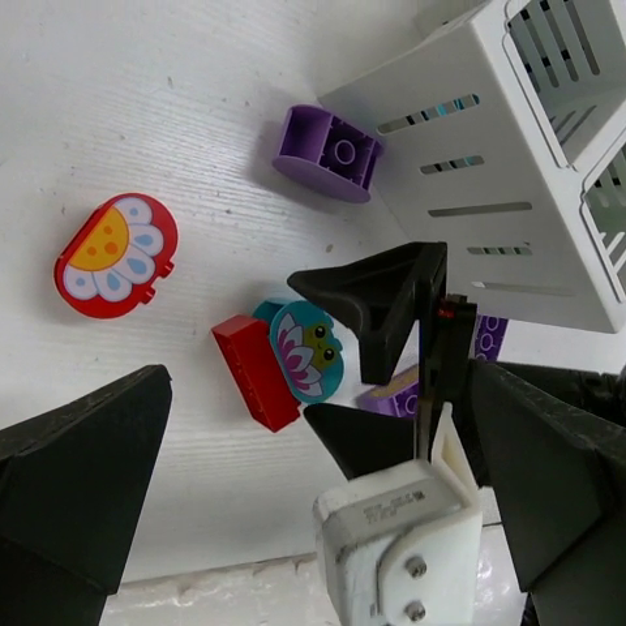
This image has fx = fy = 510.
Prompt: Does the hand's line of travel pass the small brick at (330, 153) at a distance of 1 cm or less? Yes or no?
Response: no

